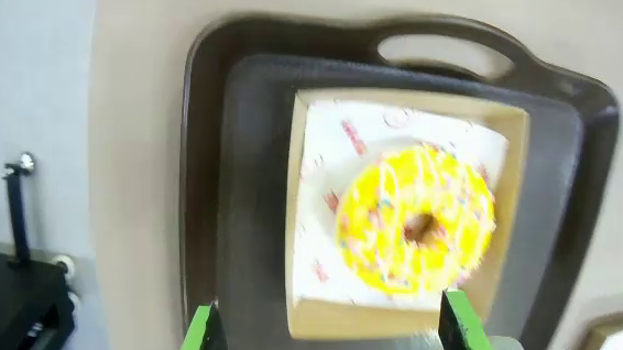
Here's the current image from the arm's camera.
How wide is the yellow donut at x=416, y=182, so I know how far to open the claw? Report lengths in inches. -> 3.5
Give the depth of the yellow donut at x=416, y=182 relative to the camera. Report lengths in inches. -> 8.2
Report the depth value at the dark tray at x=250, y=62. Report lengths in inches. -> 8.4
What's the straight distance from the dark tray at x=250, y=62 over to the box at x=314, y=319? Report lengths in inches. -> 6.3
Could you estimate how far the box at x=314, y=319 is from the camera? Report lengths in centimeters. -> 23.9
